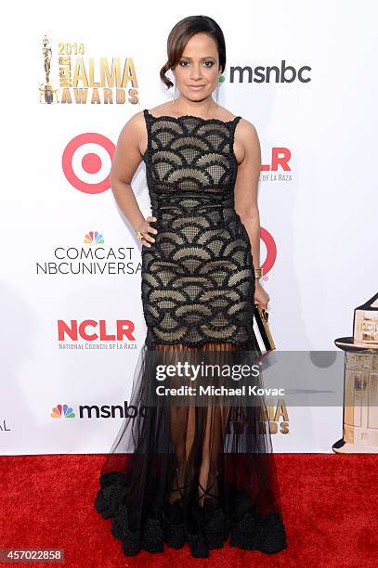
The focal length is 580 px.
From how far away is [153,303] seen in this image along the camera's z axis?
243cm

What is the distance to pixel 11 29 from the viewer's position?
281cm

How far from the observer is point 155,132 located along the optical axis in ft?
7.68

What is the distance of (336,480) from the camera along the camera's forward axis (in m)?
3.16

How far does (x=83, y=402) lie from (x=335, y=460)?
59.7 inches

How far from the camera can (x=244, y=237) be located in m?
2.46

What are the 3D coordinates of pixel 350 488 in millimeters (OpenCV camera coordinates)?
(860, 1090, 3076)

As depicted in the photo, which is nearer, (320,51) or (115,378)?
(320,51)

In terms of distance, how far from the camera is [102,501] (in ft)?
9.35

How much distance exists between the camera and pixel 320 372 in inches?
133

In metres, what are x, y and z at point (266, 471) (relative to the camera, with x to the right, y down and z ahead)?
(0.36, 0.89, 2.73)

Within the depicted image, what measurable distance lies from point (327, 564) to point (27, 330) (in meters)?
1.94

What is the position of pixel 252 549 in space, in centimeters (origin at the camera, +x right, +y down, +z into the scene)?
(29, 121, 263)

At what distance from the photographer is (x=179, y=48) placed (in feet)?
7.30

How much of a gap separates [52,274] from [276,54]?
1629mm

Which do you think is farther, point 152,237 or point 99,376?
point 99,376

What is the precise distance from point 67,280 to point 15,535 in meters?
1.29

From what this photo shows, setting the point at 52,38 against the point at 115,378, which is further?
the point at 115,378

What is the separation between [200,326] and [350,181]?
1242 mm

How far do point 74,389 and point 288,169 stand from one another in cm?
174

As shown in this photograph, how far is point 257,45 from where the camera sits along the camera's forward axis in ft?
9.31
